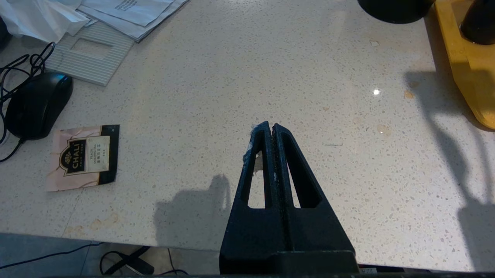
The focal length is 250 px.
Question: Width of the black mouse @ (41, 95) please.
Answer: about 70 millimetres

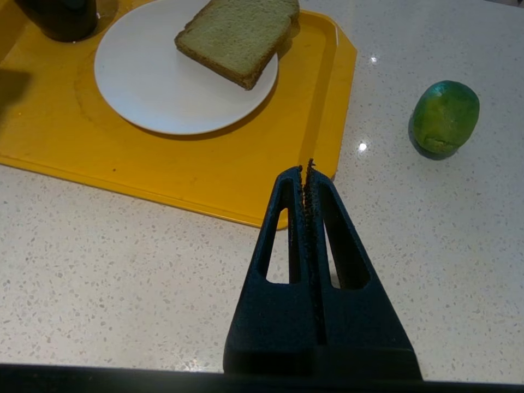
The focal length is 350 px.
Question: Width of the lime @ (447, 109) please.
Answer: about 59 millimetres

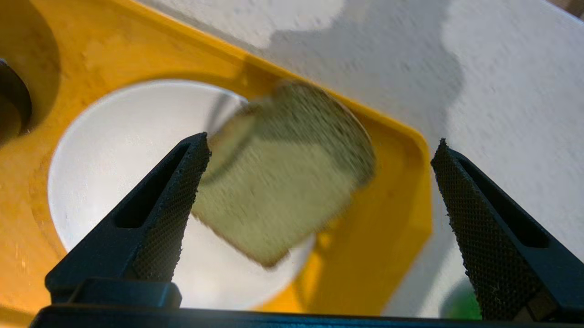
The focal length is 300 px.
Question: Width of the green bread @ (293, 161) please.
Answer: about 133 millimetres

